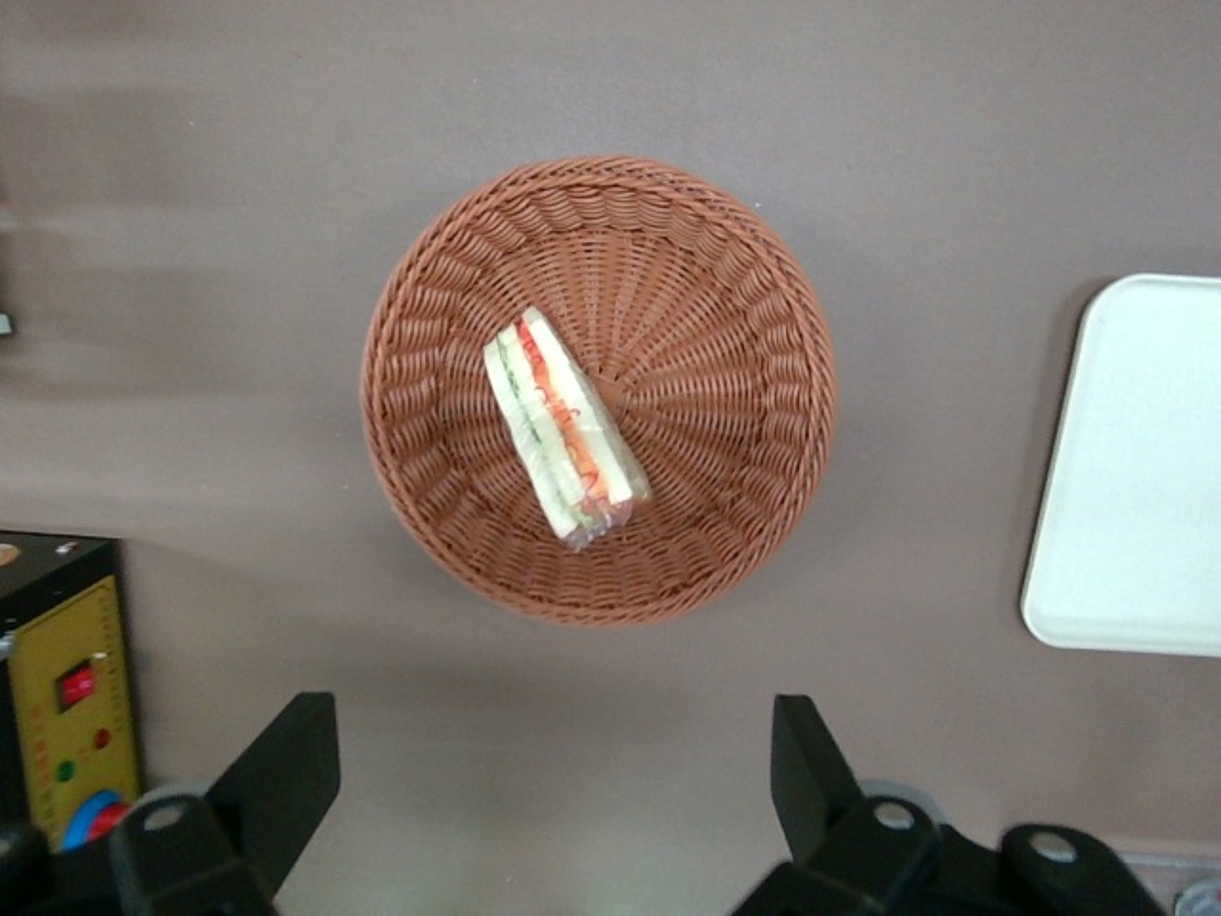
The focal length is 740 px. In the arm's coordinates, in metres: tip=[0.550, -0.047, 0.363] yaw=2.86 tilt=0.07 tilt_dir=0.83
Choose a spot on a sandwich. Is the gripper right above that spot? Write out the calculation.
Sandwich: at (565, 424)
Spot straight below the gripper: (603, 462)
Offset right in the picture ≈ -0.022 m
Offset up in the picture ≈ 0.018 m
Picture right, in the arm's axes = (cos(yaw), sin(yaw)) = (cos(2.86), sin(2.86)) = (-0.961, 0.278)
Picture up, in the arm's axes = (-sin(yaw), cos(yaw)) = (-0.278, -0.961)
Move = offset right · picture right + offset up · picture up = -0.022 · (-0.961, 0.278) + 0.018 · (-0.278, -0.961) = (0.016, -0.023) m
New position = tip + move = (0.550, -0.047) + (0.016, -0.023) = (0.566, -0.070) m
Length of the move = √(0.016² + (-0.023)²) = 0.028 m
Lined up (within 0.02 m)? 0.028 ≥ 0.02, so no
